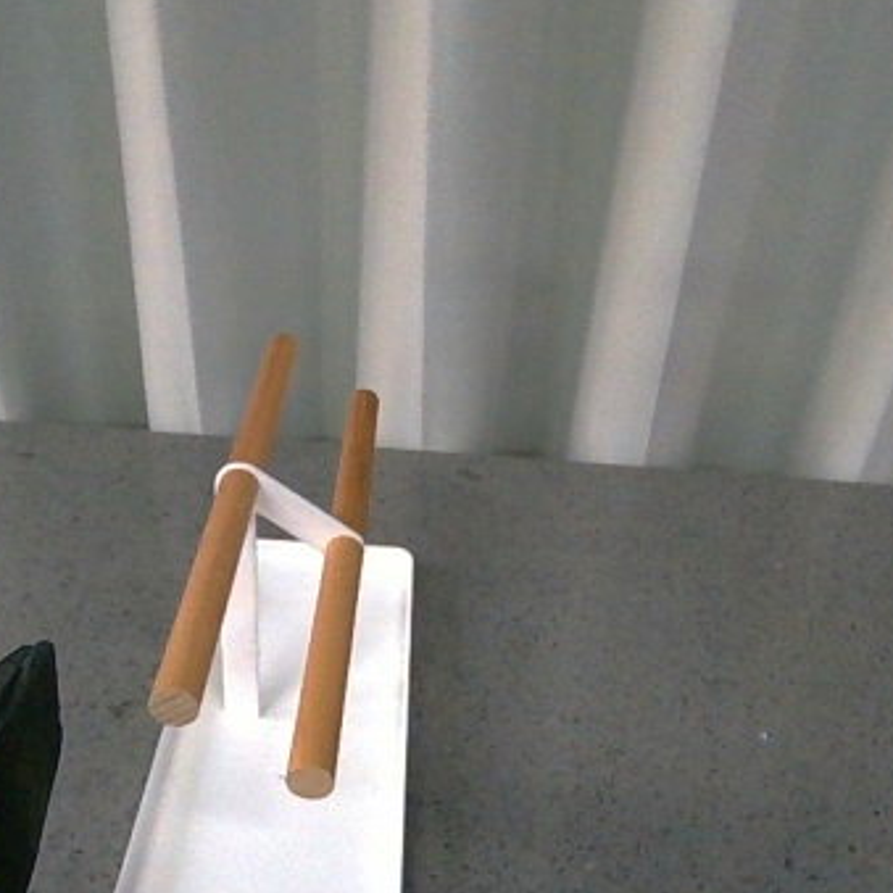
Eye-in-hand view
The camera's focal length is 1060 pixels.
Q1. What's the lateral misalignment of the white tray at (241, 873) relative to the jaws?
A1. Just about 6.3 centimeters to the left.

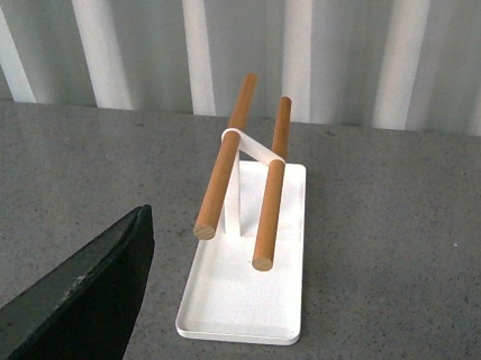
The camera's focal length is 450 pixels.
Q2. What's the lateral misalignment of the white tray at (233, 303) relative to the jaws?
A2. Just about 6.1 centimeters to the left.

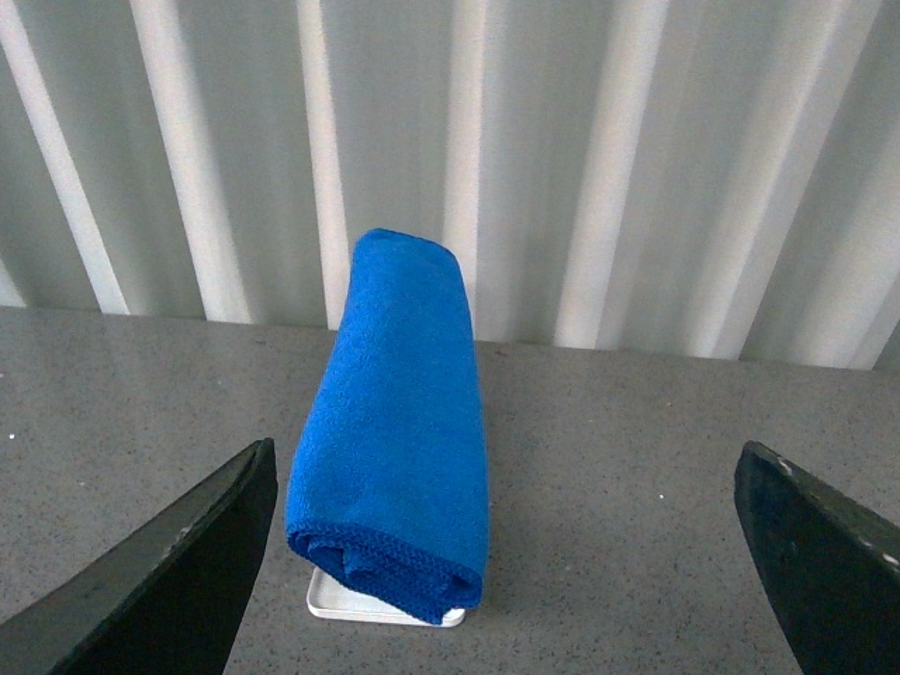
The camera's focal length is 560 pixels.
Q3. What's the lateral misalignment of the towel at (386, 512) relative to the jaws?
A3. Just about 3.9 centimeters to the left.

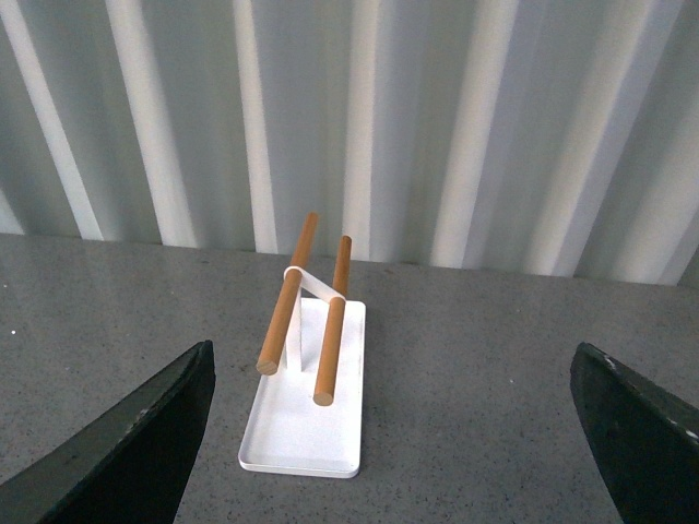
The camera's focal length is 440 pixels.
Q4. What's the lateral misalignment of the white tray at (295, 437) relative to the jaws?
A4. Just about 5.8 centimeters to the left.

